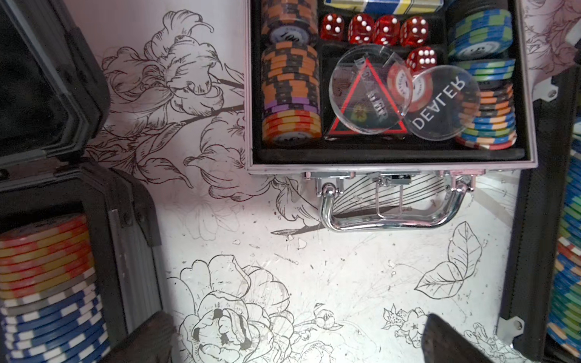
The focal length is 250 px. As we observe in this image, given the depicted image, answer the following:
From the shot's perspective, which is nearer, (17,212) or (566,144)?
(17,212)

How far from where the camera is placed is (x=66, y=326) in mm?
118

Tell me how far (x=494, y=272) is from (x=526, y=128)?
107 millimetres

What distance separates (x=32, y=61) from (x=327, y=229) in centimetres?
18.7

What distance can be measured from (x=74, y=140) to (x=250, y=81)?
0.10 metres

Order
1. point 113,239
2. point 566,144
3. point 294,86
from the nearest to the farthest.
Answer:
point 113,239 < point 294,86 < point 566,144

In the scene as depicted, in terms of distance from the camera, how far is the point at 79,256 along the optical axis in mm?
126

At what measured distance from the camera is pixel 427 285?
195 mm

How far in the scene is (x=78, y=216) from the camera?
0.14 m

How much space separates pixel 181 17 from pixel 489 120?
23.7 centimetres

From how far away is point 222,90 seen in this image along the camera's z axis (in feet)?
0.65

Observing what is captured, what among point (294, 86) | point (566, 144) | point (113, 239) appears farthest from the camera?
point (566, 144)

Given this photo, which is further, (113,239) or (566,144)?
(566,144)

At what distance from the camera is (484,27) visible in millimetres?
171

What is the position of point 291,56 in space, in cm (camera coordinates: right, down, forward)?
(0.1, -7.2, 15.7)

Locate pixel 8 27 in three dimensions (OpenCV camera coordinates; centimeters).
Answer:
(-12.5, -6.4, 11.7)

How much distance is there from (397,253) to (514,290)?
91 millimetres

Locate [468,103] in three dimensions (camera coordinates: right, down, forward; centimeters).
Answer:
(12.6, -5.2, 17.6)

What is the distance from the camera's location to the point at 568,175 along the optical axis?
0.593ft

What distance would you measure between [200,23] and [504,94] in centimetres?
22.8

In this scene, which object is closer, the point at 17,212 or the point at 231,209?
the point at 17,212

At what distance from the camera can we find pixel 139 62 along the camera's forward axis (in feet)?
0.64

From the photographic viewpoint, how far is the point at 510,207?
0.673ft
